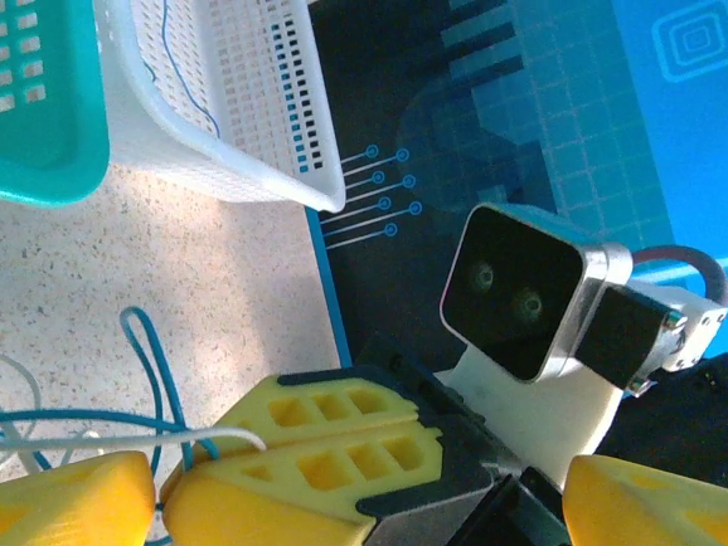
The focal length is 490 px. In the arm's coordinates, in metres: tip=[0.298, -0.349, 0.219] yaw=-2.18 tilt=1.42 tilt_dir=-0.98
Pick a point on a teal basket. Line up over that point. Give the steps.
Teal basket: pixel (27, 112)
Spot straight below the gripper: (297, 489)
Offset right in the picture ~ -0.049 m
Offset up in the picture ~ 0.139 m
Picture right, in the arm's axes = (cos(yaw), sin(yaw)) = (cos(-2.18), sin(-2.18)) = (-0.572, -0.820)
Picture up, in the arm's axes = (-sin(yaw), cos(yaw)) = (0.820, -0.572)
Move = offset right * picture right + offset up * picture up = -0.049 * (-0.572, -0.820) + 0.139 * (0.820, -0.572) = (0.142, -0.039) m
Goal = tip + move = (0.298, -0.349) + (0.142, -0.039) = (0.440, -0.388) m
Distance to move = sqrt(0.142**2 + (-0.039)**2) = 0.147 m
Lined up to begin with (within 0.02 m)? 0.147 >= 0.02, so no
